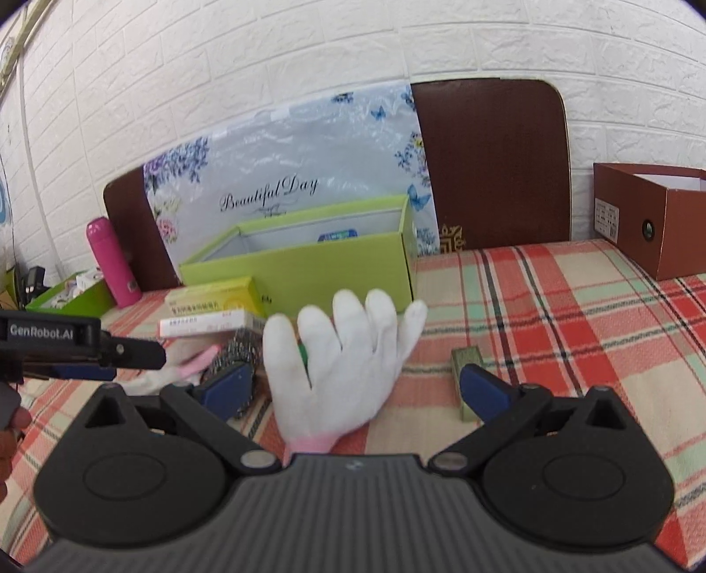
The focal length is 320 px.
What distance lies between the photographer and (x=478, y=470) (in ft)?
0.18

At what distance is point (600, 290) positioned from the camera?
0.936 ft

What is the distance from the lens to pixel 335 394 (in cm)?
19.3

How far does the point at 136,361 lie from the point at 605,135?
0.62 metres

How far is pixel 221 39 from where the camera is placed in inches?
15.38

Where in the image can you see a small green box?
(466,356)

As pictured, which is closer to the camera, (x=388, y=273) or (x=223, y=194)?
(x=388, y=273)

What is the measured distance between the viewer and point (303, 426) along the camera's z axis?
179 mm

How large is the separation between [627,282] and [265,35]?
59.8cm

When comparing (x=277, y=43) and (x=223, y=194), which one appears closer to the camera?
(x=277, y=43)

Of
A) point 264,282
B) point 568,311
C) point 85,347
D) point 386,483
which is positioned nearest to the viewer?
point 386,483

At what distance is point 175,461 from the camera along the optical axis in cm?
5.0

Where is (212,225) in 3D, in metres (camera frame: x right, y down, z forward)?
(-0.241, -0.101, 0.520)

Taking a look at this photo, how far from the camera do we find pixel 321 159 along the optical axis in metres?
0.44

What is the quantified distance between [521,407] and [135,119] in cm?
71.0

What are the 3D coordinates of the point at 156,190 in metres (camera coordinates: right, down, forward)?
(-0.359, -0.174, 0.505)

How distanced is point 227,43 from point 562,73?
51.9 centimetres

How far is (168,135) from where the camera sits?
0.48 m
